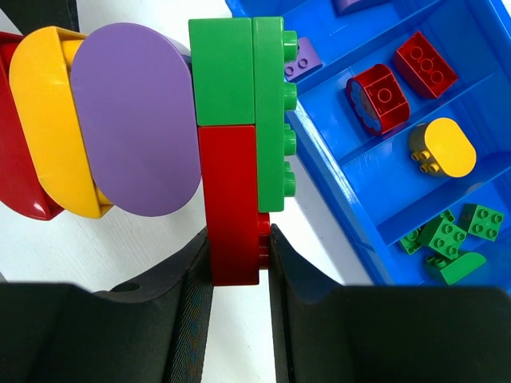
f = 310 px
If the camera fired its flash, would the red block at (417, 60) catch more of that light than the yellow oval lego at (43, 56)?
No
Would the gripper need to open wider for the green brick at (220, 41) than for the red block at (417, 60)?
No
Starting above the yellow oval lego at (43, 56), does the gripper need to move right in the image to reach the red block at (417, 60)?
Yes
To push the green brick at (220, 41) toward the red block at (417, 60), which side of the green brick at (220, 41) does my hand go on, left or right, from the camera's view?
Left
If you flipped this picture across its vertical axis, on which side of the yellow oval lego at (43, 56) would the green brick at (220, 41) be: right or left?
Left
